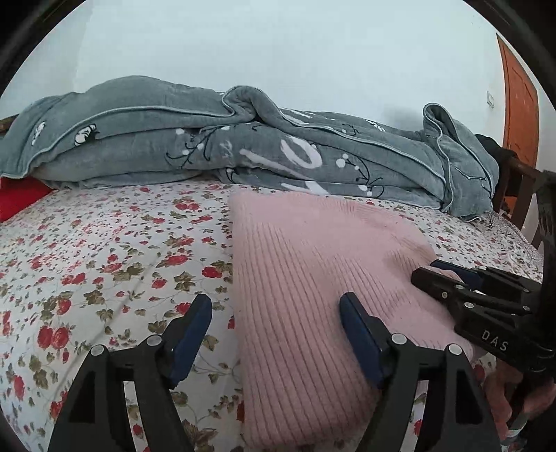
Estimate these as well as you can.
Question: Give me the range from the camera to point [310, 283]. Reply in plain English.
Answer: I'd say 126 mm.

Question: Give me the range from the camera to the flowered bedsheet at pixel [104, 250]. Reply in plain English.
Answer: I'd say 192 mm.

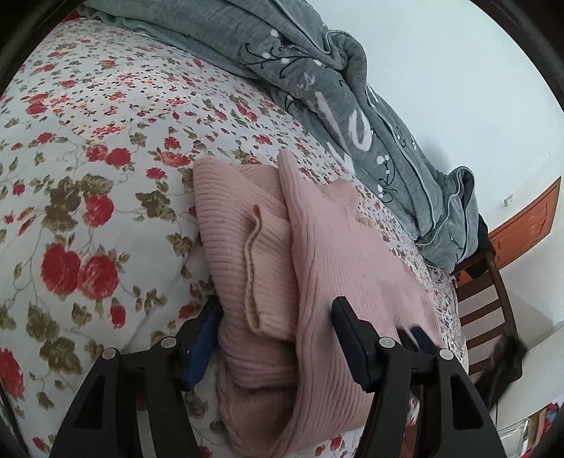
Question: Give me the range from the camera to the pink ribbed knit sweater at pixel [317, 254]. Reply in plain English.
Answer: I'd say 124 mm.

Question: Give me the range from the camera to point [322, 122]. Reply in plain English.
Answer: I'd say 384 mm.

